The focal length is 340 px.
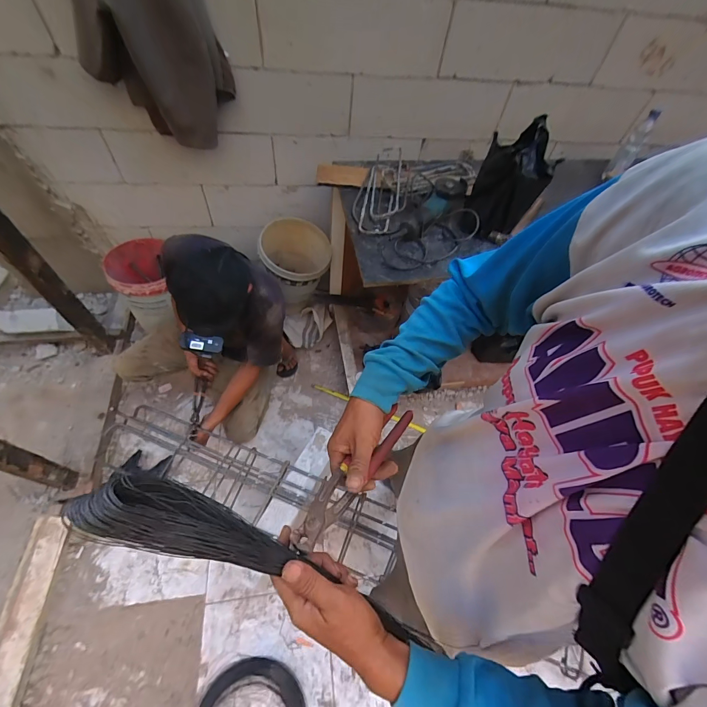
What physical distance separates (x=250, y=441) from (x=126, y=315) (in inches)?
37.81

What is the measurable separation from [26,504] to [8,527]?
0.256 ft

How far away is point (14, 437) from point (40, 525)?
0.428 meters

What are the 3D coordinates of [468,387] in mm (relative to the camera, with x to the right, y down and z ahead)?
(563, 167, 1640)

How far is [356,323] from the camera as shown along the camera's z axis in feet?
5.606

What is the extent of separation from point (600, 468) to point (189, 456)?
1.255 meters

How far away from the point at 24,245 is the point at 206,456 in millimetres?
906

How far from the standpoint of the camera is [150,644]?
1.081 metres

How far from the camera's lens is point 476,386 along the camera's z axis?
1638 mm

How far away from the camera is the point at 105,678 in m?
1.003

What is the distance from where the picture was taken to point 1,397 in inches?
60.33

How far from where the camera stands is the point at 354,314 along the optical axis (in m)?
1.732

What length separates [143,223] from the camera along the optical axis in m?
1.568

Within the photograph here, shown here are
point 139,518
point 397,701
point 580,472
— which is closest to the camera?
point 580,472

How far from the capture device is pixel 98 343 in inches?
58.07

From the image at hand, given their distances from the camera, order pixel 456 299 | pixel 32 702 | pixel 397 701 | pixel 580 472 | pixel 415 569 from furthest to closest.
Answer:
1. pixel 32 702
2. pixel 415 569
3. pixel 456 299
4. pixel 397 701
5. pixel 580 472

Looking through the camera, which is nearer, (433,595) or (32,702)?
(433,595)

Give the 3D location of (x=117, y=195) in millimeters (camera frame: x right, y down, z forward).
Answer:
(-1022, -687, 1457)

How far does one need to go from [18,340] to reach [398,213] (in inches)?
70.05

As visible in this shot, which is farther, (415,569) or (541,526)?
(415,569)

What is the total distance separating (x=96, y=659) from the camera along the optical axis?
1.033 m

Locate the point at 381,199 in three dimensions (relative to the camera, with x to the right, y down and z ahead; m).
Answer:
(0.096, -0.529, 1.156)
